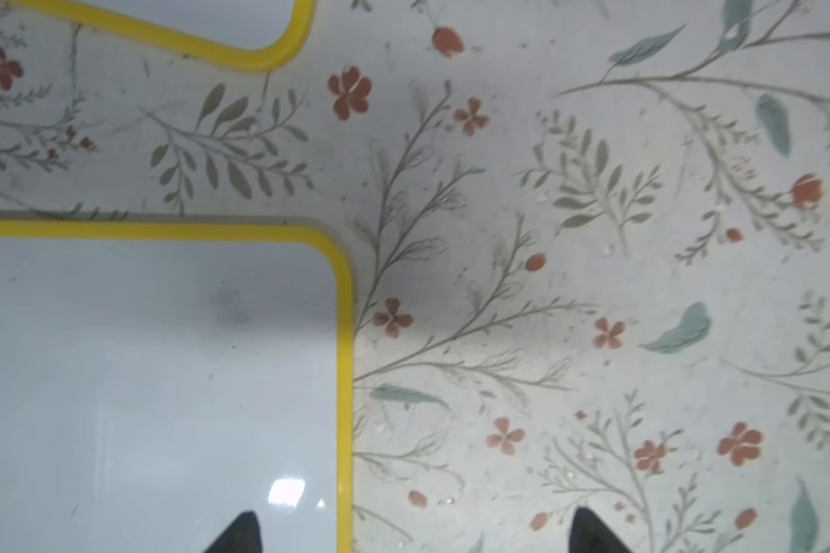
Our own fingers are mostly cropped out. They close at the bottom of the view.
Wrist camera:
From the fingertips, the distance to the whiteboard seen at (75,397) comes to 149 millimetres.
